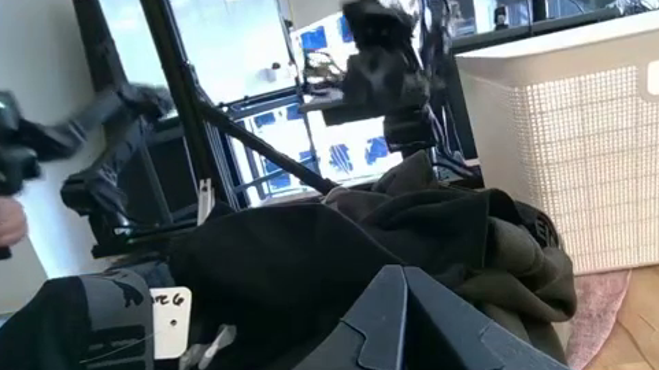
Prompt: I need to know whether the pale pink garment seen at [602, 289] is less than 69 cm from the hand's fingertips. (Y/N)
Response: Y

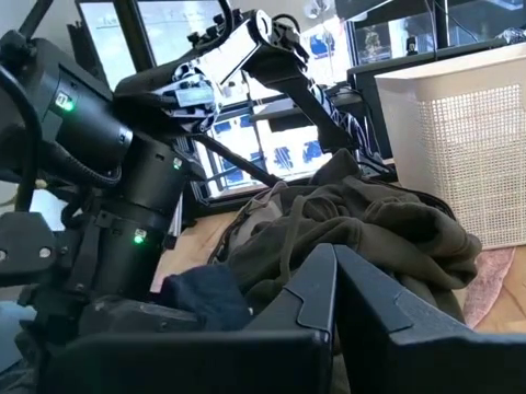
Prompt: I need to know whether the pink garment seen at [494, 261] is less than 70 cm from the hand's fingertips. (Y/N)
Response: Y

